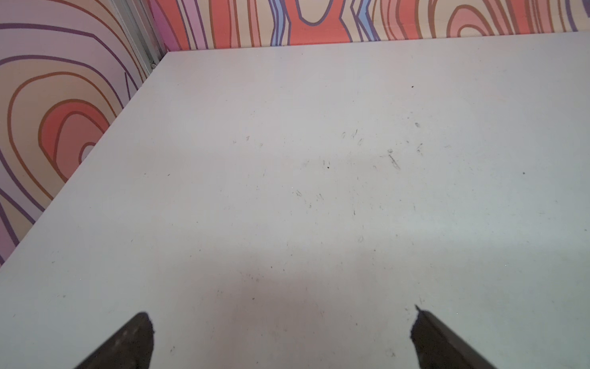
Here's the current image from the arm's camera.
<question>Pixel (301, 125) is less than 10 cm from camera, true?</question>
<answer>No</answer>
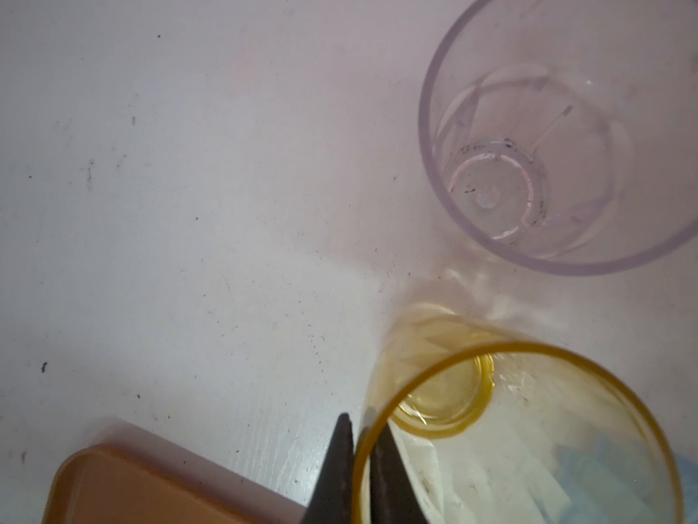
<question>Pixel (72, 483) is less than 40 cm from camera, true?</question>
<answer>Yes</answer>
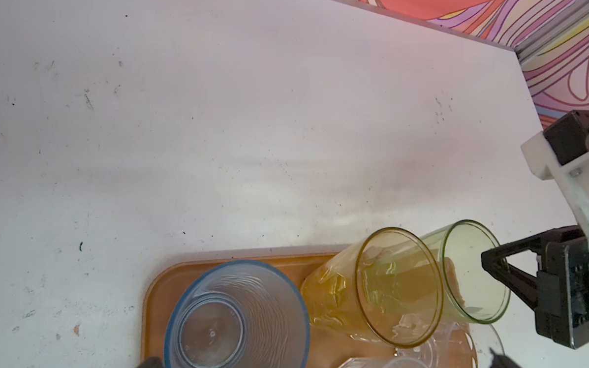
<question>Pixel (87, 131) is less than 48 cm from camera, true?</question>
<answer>Yes</answer>
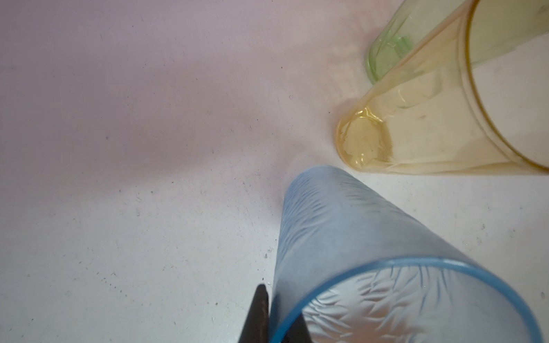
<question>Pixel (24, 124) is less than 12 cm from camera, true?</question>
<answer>No</answer>
